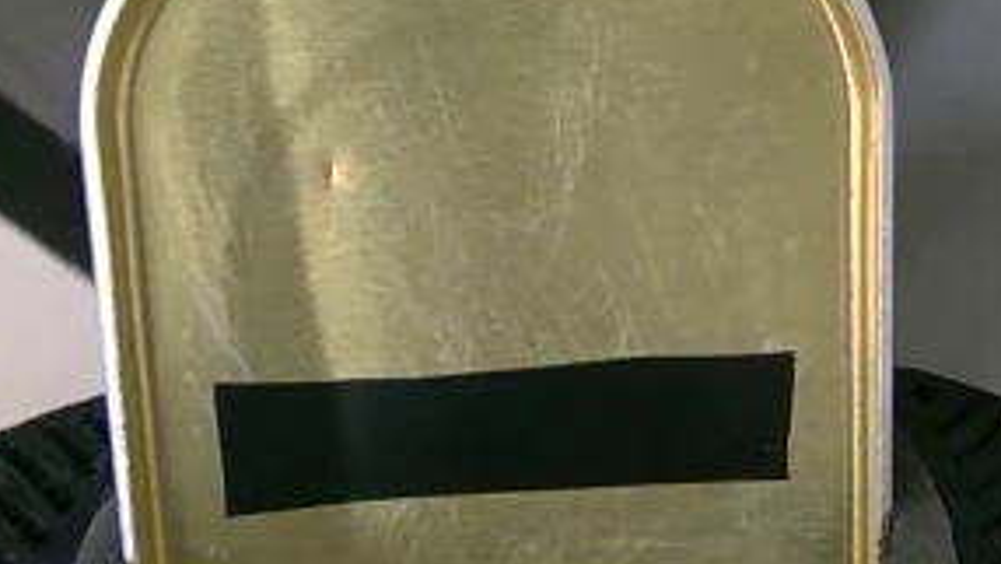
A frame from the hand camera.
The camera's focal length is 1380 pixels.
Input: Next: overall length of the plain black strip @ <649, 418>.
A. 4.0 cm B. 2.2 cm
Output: A.
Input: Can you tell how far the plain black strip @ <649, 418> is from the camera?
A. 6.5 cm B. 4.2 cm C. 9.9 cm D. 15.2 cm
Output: C.
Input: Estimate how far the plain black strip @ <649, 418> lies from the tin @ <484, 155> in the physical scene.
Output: 2.2 cm
